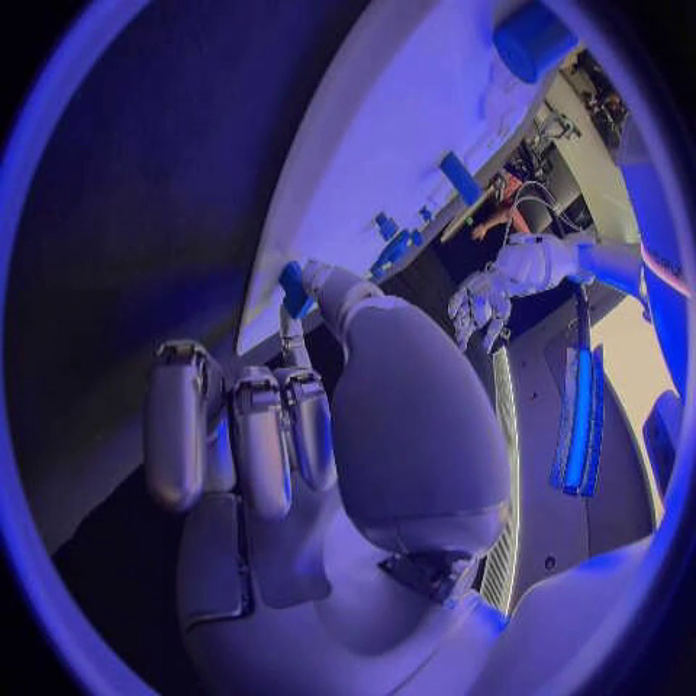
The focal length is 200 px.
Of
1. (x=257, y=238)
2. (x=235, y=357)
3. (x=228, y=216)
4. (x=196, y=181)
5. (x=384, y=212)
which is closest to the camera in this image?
(x=196, y=181)

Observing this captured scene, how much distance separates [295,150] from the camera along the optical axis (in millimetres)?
60

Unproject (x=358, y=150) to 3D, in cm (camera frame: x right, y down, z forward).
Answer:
(0.6, -6.2, 6.2)

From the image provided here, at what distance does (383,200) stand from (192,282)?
0.119 m

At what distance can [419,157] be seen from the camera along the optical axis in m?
0.092

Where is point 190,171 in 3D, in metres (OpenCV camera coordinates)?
(-0.049, -0.046, 0.042)

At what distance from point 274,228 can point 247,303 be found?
0.174 feet

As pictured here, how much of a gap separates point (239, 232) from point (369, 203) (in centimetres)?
7.4

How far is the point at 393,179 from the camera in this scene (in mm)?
98

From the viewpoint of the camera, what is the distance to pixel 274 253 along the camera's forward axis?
0.097 m

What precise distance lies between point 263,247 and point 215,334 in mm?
70

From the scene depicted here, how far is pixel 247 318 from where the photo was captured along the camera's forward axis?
0.434 ft

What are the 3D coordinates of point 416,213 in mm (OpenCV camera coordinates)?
(106, -153, 243)

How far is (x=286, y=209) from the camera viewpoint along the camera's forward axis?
7.7cm

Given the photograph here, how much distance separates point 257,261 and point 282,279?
0.025 metres

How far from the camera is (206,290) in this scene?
0.292ft

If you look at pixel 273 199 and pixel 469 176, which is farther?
pixel 469 176

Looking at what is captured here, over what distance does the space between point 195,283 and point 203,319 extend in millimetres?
30

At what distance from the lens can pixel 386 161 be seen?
7.8 centimetres

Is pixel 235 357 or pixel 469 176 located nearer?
pixel 469 176

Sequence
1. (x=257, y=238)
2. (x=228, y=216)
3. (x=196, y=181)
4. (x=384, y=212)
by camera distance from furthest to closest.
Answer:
(x=384, y=212) → (x=257, y=238) → (x=228, y=216) → (x=196, y=181)

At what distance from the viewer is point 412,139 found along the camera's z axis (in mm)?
73

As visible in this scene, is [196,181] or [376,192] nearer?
[196,181]
